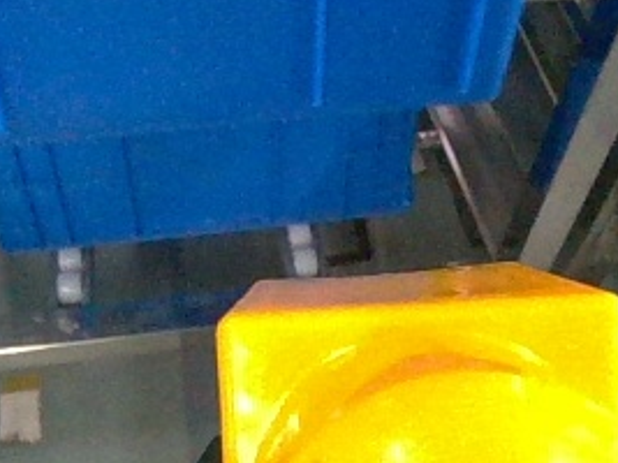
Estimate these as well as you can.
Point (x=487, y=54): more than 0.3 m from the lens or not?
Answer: yes
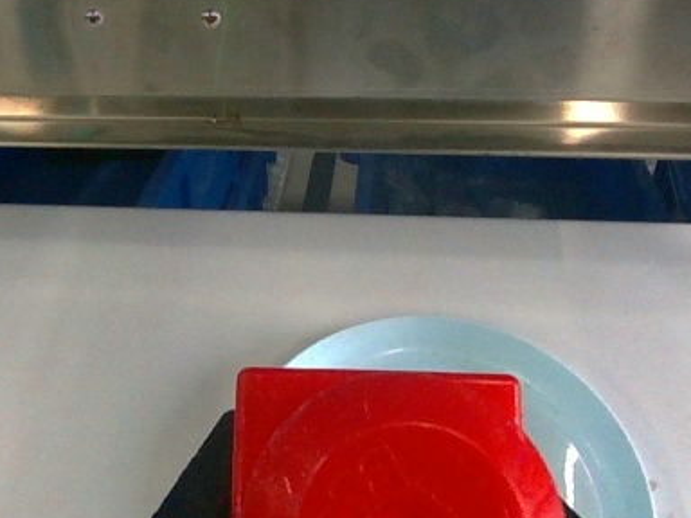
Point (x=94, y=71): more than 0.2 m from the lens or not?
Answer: yes
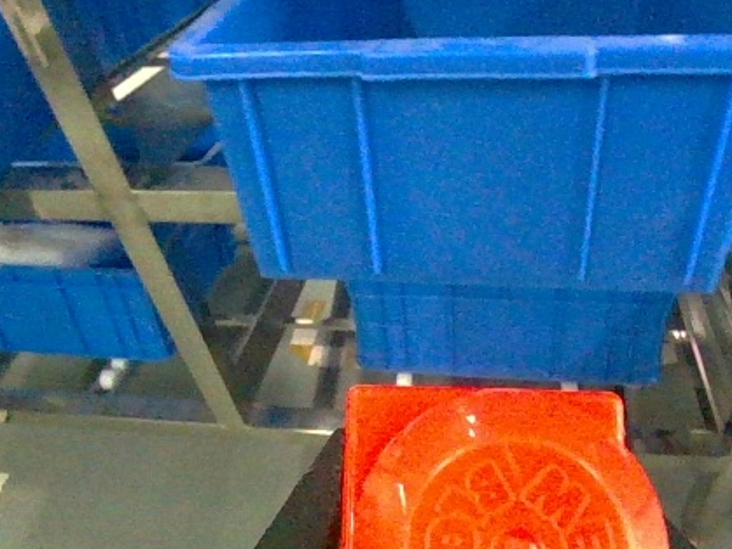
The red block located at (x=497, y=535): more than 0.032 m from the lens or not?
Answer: yes
